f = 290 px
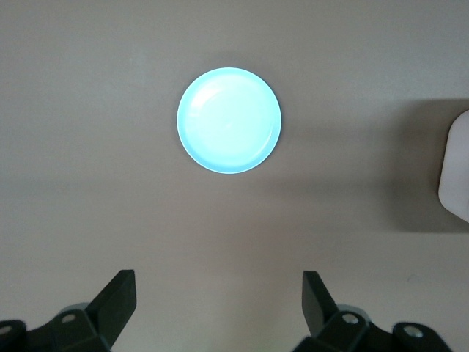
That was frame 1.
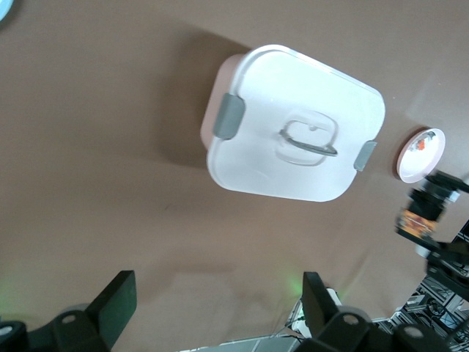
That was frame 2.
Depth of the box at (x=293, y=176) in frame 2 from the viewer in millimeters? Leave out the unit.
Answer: 523
